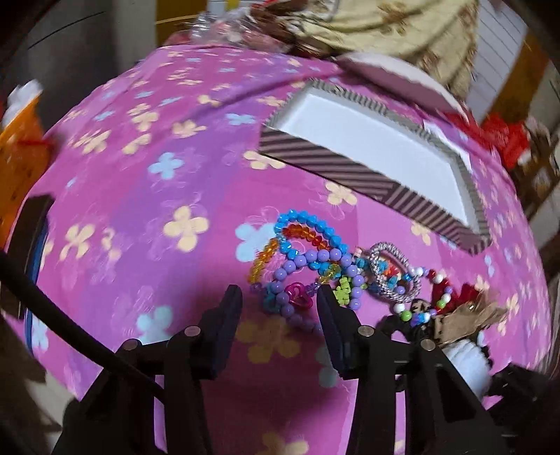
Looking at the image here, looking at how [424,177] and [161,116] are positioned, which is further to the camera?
[424,177]

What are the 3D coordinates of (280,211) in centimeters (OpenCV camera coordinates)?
(0.0, -2.1, 19.6)

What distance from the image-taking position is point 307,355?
137 millimetres

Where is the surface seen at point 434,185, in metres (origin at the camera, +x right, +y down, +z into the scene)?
(0.244, -0.078, 0.271)

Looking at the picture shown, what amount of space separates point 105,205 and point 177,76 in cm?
37.6

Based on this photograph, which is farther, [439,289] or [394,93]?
[394,93]

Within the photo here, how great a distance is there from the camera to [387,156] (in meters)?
0.28

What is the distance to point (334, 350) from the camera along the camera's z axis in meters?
0.08

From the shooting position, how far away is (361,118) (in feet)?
1.07

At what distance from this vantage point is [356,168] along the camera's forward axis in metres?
0.20

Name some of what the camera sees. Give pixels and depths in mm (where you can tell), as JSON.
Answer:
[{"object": "silver ring bracelet", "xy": [392, 269]}, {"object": "pink flowered cloth", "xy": [140, 175], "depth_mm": 190}]

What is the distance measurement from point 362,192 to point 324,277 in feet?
0.38

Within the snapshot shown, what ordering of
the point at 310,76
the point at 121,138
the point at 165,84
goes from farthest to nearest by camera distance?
1. the point at 310,76
2. the point at 165,84
3. the point at 121,138

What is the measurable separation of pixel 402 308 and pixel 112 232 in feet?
0.87

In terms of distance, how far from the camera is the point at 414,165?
11.24 inches

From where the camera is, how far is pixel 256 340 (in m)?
0.14

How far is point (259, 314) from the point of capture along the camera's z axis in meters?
0.15

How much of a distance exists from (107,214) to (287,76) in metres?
0.39
